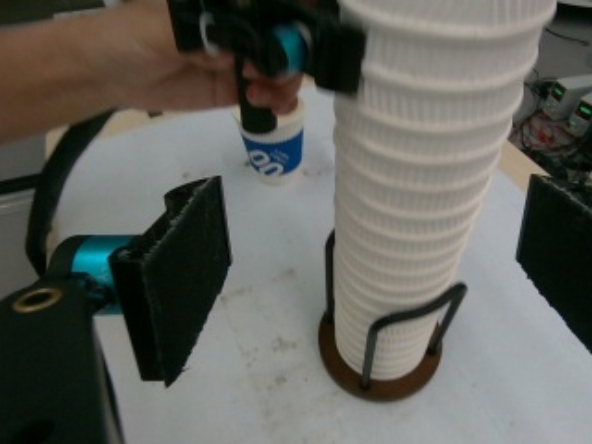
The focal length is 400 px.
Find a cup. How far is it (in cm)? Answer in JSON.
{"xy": [274, 148], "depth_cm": 43.9}
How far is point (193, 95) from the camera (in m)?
0.254
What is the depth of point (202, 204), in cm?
9.3
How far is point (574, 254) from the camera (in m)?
0.087
